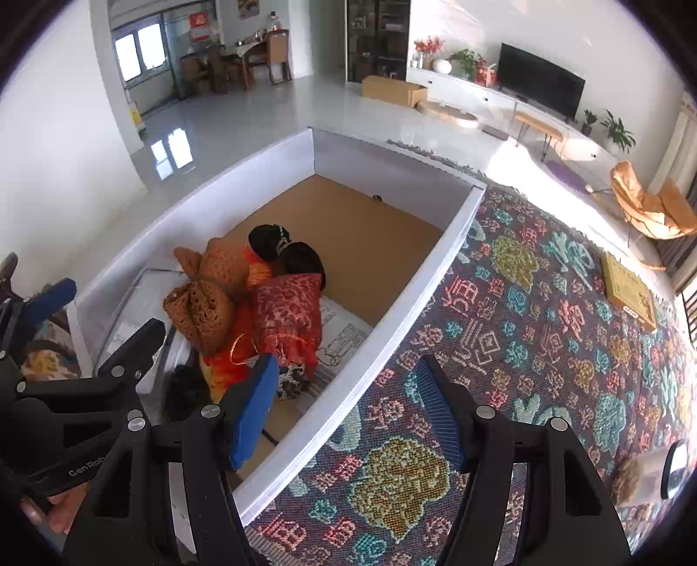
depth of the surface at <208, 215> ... 0.331 m.
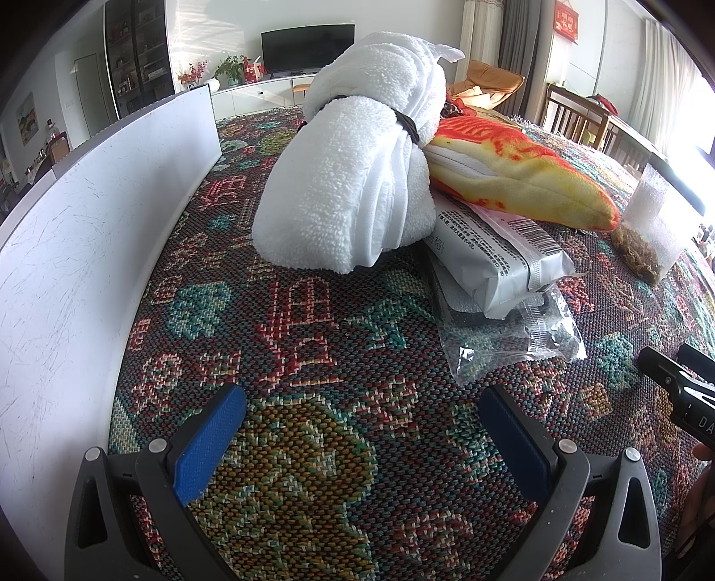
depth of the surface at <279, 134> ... 0.306 m.
